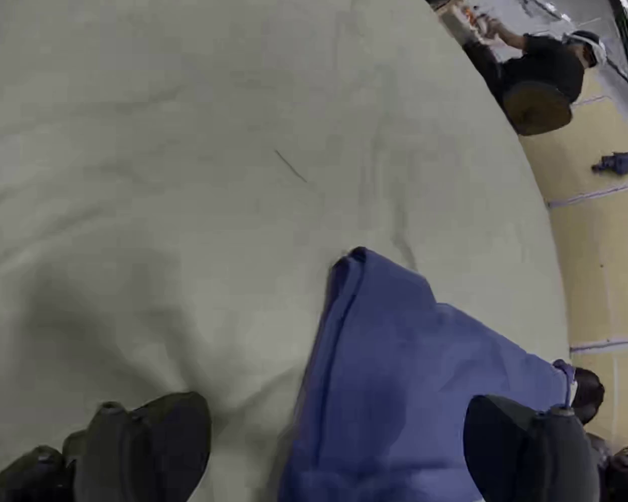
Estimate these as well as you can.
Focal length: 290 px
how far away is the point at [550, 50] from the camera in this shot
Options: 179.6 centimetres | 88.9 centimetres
88.9 centimetres
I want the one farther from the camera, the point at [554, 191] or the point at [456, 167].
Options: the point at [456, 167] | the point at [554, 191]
the point at [554, 191]
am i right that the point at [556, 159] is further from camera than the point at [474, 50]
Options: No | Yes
Yes
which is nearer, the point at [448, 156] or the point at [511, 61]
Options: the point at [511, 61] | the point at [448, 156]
the point at [448, 156]
